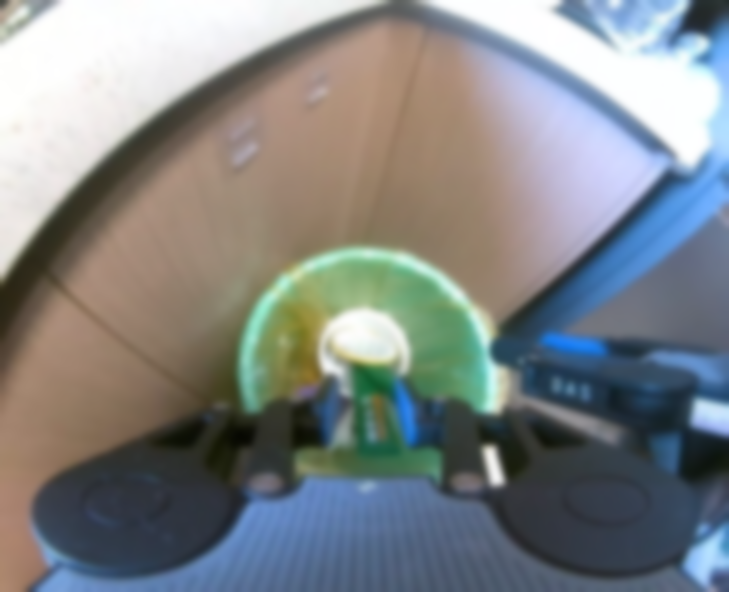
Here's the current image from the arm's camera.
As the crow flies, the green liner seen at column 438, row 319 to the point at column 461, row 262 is 22.2 cm.
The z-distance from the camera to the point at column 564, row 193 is 44.4 cm.
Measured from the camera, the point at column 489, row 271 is 66.8 cm away.
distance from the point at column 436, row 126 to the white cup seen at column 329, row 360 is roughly 40.0 cm
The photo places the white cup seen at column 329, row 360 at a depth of 54.4 cm.
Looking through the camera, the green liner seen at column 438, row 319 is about 51.2 cm away.
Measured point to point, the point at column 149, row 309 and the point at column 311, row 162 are 25.3 cm apart.
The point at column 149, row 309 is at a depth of 22.5 cm.
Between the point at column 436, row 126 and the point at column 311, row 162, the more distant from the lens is the point at column 436, row 126.
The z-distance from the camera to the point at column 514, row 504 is 5.0 cm.
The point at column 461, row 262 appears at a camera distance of 68.8 cm.
